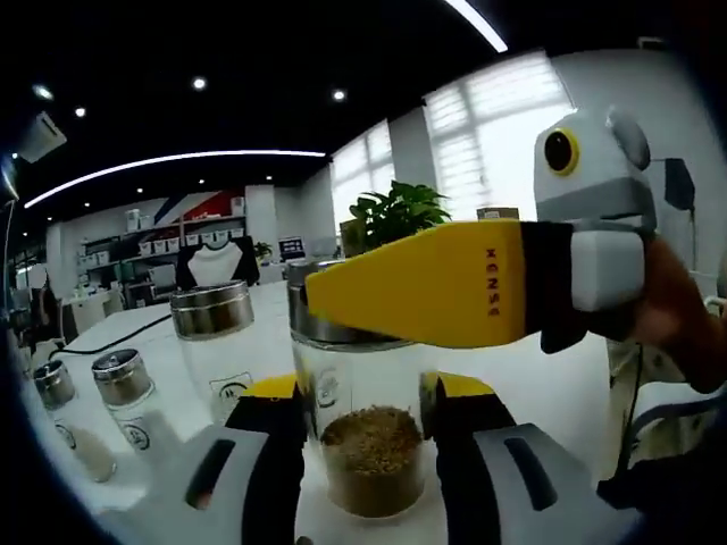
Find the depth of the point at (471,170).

216.3 centimeters

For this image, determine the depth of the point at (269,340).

35.5 centimeters

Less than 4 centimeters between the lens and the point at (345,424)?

no

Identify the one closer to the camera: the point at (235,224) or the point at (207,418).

the point at (207,418)

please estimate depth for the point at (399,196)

91.3 centimeters

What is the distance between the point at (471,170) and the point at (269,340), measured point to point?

245.8 centimeters

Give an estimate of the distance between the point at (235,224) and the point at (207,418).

518.9 centimeters

